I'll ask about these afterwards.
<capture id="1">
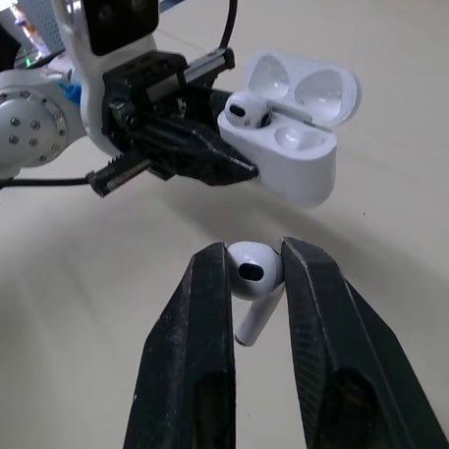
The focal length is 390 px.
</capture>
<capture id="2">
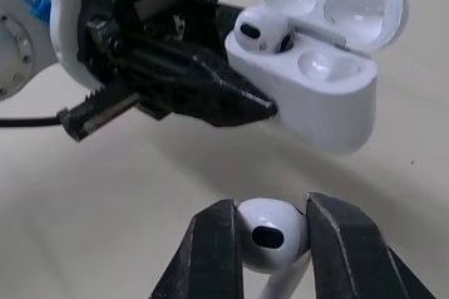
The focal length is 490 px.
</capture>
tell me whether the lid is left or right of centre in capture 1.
right
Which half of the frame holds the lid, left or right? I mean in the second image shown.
right
